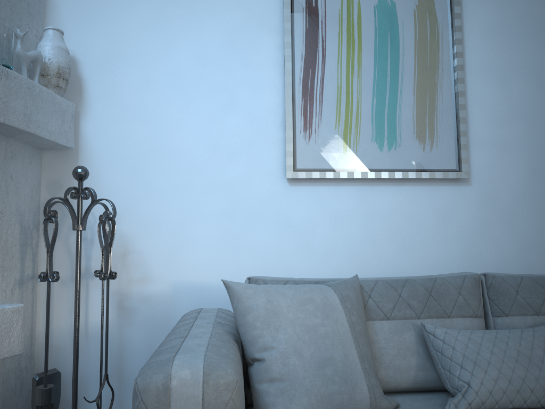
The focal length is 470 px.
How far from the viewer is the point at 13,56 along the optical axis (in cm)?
195

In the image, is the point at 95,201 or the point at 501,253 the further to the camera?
the point at 501,253

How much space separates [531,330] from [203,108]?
1.76 meters

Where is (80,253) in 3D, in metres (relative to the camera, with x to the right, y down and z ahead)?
(-0.82, 0.21, 2.01)

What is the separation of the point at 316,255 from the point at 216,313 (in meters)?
0.70

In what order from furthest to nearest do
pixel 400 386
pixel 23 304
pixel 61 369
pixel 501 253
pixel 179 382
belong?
pixel 501 253 → pixel 61 369 → pixel 23 304 → pixel 400 386 → pixel 179 382

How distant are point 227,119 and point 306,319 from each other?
4.30 feet

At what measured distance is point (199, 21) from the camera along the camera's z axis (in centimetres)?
248

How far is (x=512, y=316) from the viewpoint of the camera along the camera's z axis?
1.81 metres

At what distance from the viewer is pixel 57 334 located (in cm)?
228

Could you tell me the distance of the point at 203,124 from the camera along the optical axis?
2433 millimetres

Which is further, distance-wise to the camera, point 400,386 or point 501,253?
point 501,253

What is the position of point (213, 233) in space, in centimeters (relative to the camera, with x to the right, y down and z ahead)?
(-30, 15, 238)

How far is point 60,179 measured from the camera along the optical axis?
235 centimetres

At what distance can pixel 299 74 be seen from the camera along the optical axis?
247 cm

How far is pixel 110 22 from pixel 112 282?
1.33 m

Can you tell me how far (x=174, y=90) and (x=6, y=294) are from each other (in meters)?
1.23

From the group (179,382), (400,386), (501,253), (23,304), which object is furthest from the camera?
(501,253)

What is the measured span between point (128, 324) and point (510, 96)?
2.34 metres

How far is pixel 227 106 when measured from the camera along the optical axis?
245 cm

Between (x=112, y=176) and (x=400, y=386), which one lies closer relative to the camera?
(x=400, y=386)

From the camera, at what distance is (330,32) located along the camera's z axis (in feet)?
8.20

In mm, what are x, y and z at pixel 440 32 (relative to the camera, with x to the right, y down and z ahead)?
(909, -926, 2547)
